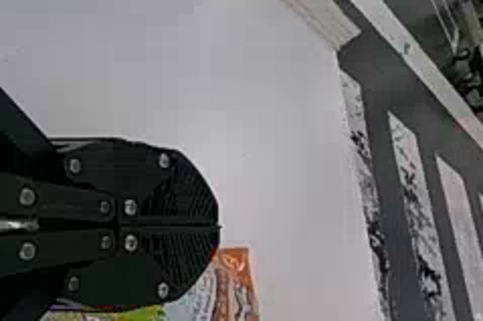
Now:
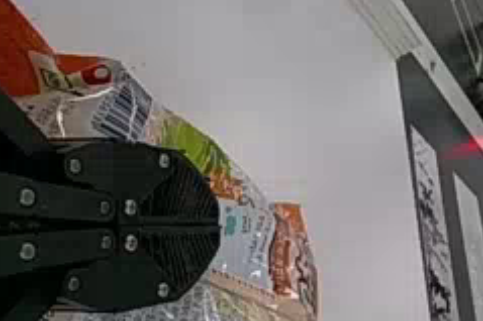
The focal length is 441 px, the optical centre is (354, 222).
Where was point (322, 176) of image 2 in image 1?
[243, 186]
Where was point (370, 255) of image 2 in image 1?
[306, 261]
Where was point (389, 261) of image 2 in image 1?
[330, 265]
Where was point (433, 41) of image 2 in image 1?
[405, 23]
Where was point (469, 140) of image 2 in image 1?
[450, 120]
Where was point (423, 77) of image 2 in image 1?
[398, 61]
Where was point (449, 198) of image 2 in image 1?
[433, 181]
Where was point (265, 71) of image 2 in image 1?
[168, 81]
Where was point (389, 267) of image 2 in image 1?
[330, 271]
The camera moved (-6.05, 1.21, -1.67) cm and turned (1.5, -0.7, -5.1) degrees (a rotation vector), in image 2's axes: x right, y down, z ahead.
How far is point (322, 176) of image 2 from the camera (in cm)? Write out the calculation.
Same point in image 1: (243, 186)
Lens distortion: small
With the camera's turn undone = (243, 186) rotated by (-1.5, 0.7, 5.1) degrees = (252, 188)
Disparity in x = 252 - 322 = -70 px
Pixels from centre = 252 - 354 = -102 px
Depth = (focal length * move right - pixels from centre * move ahead) / disparity = (441 * (-6.05) - (-102) * (-1.67)) / (-70) = (-2668.05 - 170.34) / (-70) = -2838.39 / (-70) = 40.5 cm
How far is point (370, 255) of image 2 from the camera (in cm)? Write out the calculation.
Same point in image 1: (306, 261)
Lens distortion: small
With the camera's turn undone = (306, 261) rotated by (-1.5, 0.7, 5.1) degrees = (308, 268)
Disparity in x = 308 - 370 = -62 px
Pixels from centre = 308 - 354 = -46 px
Depth = (focal length * move right - pixels from centre * move ahead) / disparity = (441 * (-6.05) - (-46) * (-1.67)) / (-62) = (-2668.05 - 76.82) / (-62) = -2744.87 / (-62) = 44.3 cm
